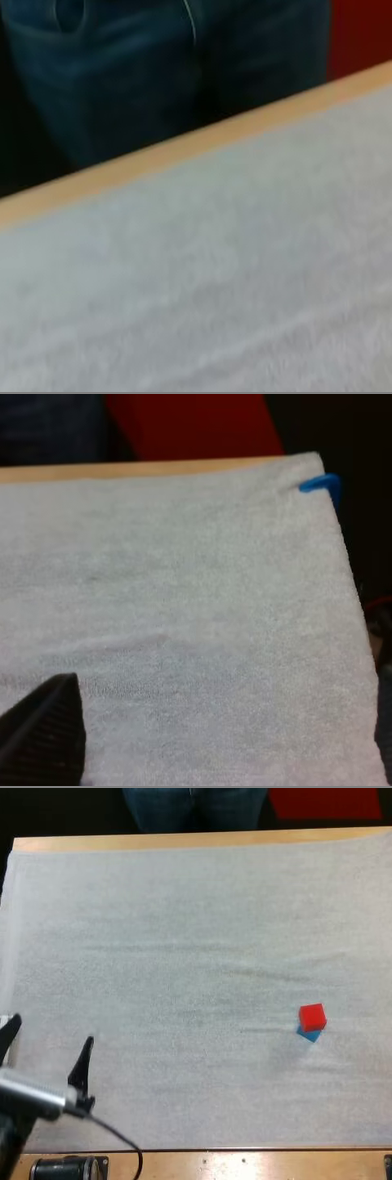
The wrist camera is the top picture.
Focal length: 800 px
How far apart are the person at x=160, y=48 and the point at x=372, y=285 in real space, point to point? No need to be exact.
Answer: 34 cm
Is the camera more than 30 cm away from the point at x=218, y=248?
Answer: Yep
Depth to the point at x=286, y=61, please. No need to be exact.
Answer: Estimated at 83 cm.
